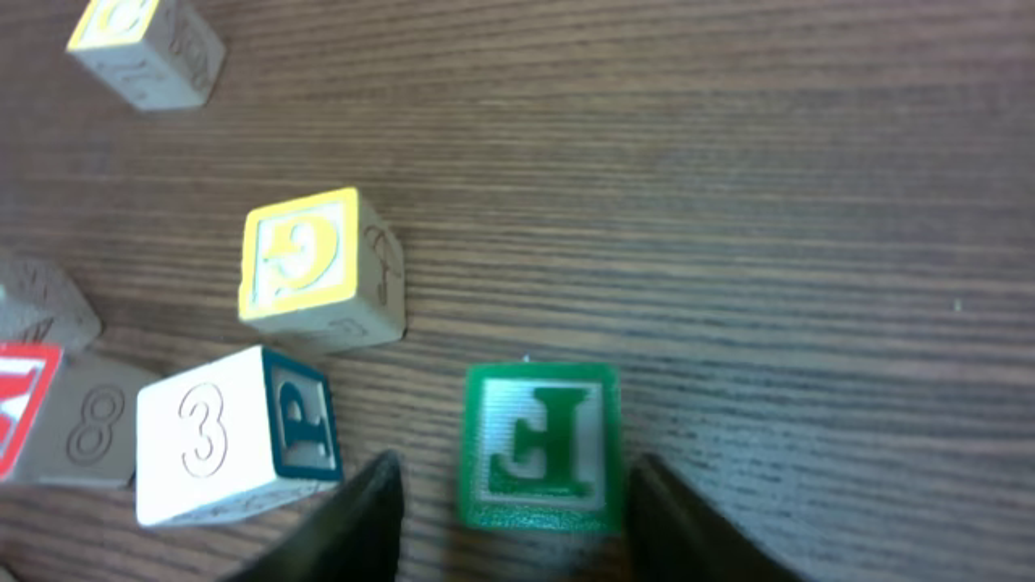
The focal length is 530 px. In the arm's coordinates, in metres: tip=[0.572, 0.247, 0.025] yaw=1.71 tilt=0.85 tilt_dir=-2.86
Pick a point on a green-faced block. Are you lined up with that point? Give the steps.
Green-faced block: at (537, 448)
Where the gripper would land if it went straight down: (511, 481)
Error right in the image: about 0.005 m
Error up in the image: about 0.005 m
Image right, in the arm's axes = (cos(yaw), sin(yaw)) = (cos(1.71), sin(1.71)) = (-0.139, 0.990)
Image up, in the arm's axes = (-sin(yaw), cos(yaw)) = (-0.990, -0.139)
Move = error right * image right + error up * image up = 0.005 * (-0.139, 0.990) + 0.005 * (-0.990, -0.139) = (-0.006, 0.004) m
Goal = tip + move = (0.572, 0.247) + (-0.006, 0.004) = (0.566, 0.251) m
Length of the move = sqrt((-0.006)^2 + 0.004^2) = 0.007 m
Lined up (within 0.02 m)? 0.007 < 0.02, so yes
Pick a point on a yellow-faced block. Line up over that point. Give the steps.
Yellow-faced block: at (316, 267)
Where the gripper would land if it went straight down: (511, 481)
Error right in the image: about -0.046 m
Error up in the image: about 0.047 m
Image right, in the arm's axes = (cos(yaw), sin(yaw)) = (cos(1.71), sin(1.71)) = (-0.139, 0.990)
Image up, in the arm's axes = (-sin(yaw), cos(yaw)) = (-0.990, -0.139)
Move = error right * image right + error up * image up = -0.046 * (-0.139, 0.990) + 0.047 * (-0.990, -0.139) = (-0.040, -0.052) m
Goal = tip + move = (0.572, 0.247) + (-0.040, -0.052) = (0.532, 0.195) m
Length of the move = sqrt((-0.040)^2 + (-0.052)^2) = 0.066 m
Lined up before the move (within 0.02 m)? 0.066 >= 0.02, so no
